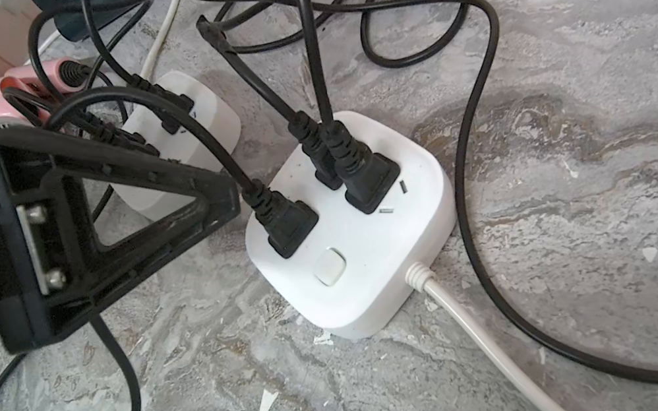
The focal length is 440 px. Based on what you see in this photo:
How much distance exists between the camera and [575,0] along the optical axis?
242 millimetres

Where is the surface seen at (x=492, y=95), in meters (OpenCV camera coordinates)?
(0.091, -0.056, 0.245)

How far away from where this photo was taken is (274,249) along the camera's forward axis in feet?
0.78

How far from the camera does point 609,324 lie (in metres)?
0.17

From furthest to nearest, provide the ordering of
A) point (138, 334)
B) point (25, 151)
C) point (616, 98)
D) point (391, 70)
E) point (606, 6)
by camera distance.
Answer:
1. point (138, 334)
2. point (391, 70)
3. point (606, 6)
4. point (616, 98)
5. point (25, 151)

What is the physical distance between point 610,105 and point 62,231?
0.24 m

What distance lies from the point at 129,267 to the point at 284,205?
0.08 m

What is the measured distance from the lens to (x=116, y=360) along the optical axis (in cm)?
31.3

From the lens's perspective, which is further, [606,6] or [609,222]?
[606,6]

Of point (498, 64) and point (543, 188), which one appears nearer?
point (543, 188)

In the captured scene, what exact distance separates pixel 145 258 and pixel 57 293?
32mm

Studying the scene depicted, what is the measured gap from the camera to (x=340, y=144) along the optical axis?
204 mm

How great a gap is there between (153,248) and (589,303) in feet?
0.59

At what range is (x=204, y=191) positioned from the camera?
7.50 inches

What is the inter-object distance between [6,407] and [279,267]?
0.949ft

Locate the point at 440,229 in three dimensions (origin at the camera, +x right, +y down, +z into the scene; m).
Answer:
(0.055, 0.012, 0.211)

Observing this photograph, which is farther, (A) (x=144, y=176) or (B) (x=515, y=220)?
(B) (x=515, y=220)

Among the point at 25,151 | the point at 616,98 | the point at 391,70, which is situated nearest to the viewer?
the point at 25,151

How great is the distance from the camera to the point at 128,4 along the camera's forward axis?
52.5 cm

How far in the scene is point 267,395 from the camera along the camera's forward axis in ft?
0.79

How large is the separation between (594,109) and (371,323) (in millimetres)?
147

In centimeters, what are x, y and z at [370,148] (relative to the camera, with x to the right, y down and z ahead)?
(2.1, -2.5, 21.4)

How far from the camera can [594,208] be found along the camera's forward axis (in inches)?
7.58
